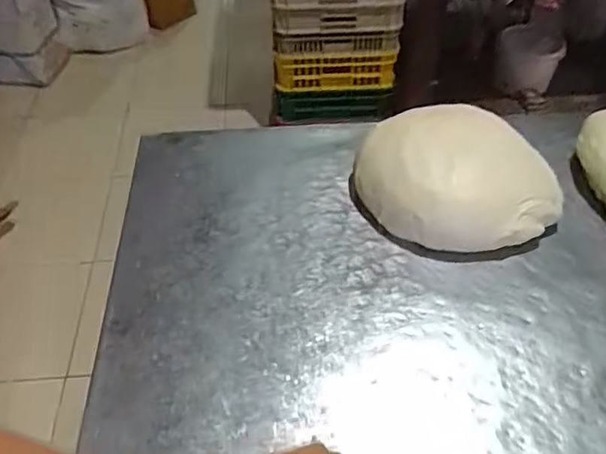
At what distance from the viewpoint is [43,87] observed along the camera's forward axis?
2.19 metres

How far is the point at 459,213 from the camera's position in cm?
69.8

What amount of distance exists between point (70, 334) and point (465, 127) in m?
1.52

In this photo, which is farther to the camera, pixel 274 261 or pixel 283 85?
pixel 283 85

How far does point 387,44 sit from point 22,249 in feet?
4.25

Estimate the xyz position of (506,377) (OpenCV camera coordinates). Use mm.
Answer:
(213, 158, 610)

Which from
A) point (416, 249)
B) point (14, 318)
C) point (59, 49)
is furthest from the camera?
point (59, 49)

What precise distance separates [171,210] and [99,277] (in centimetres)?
112.5

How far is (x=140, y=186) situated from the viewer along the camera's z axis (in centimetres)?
85.4

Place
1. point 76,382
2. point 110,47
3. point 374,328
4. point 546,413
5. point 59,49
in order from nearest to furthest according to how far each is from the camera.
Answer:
point 546,413 < point 374,328 < point 76,382 < point 59,49 < point 110,47

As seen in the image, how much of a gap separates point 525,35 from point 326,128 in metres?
1.35

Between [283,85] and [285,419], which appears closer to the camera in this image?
[285,419]

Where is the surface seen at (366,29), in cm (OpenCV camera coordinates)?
(19.1, -59.4, 175.2)

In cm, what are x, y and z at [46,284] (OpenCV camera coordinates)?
(-80.1, 18.0, 182.3)

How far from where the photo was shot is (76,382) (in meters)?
1.48

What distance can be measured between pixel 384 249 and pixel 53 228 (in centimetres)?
141.6

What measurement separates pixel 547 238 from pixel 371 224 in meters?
0.22

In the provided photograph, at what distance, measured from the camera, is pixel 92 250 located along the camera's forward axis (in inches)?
71.22

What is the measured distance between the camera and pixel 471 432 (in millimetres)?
577

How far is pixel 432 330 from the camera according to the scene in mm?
651

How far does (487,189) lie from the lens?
0.69 meters

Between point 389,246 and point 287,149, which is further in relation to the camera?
point 287,149

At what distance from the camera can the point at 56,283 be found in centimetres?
182.2
